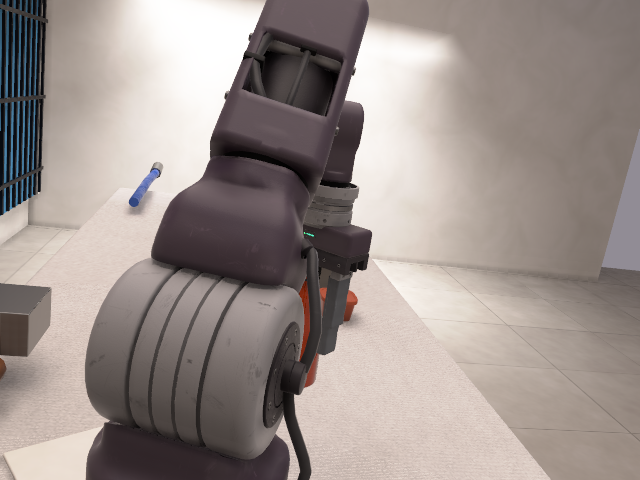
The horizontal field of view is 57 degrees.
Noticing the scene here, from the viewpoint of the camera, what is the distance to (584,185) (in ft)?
16.246

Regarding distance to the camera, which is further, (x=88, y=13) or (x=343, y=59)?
(x=88, y=13)

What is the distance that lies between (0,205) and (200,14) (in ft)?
6.131

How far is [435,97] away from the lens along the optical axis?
14.950 feet

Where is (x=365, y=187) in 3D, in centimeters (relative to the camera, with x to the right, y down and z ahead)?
(36.3, -41.8, 466.1)

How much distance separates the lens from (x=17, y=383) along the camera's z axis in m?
0.930

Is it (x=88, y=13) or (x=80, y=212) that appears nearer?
(x=88, y=13)

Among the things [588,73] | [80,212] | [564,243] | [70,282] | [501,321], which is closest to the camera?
[70,282]

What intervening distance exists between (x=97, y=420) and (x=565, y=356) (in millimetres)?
3085

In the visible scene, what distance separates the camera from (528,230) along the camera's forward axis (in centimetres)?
498.2

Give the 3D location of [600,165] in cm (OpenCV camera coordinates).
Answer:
(236.2, -62.7, 492.6)

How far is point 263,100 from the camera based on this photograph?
310mm

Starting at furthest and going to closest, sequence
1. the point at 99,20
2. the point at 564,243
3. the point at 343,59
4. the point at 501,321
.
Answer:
1. the point at 564,243
2. the point at 99,20
3. the point at 501,321
4. the point at 343,59

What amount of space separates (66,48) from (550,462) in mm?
3887

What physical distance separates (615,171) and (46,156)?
4545 mm

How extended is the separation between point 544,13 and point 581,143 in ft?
3.592

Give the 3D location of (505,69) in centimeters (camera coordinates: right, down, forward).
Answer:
(145.4, -133.6, 458.4)

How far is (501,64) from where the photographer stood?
4.568 m

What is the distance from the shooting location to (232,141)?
0.977ft

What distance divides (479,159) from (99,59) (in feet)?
9.777

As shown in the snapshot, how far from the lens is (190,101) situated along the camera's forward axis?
168.70 inches

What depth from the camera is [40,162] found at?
4132 millimetres
